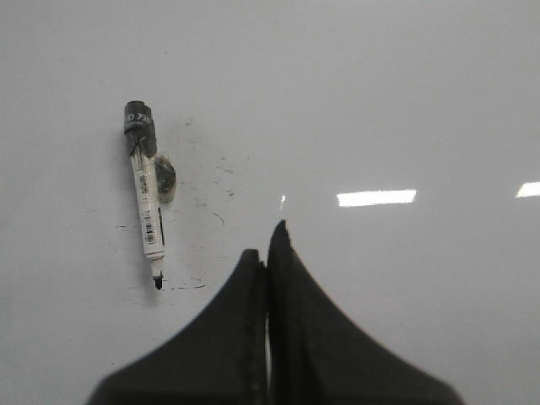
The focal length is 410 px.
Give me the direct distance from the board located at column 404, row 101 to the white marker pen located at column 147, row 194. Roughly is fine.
217 mm

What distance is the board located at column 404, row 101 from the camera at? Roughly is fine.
342 mm

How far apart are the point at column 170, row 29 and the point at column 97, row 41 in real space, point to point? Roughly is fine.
60 mm

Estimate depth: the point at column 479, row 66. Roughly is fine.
347 mm

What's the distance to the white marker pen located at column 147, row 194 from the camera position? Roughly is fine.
300 mm

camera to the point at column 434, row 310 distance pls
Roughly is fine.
321 mm

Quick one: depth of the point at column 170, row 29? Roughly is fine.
343 mm

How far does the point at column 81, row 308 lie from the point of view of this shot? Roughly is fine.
311 mm

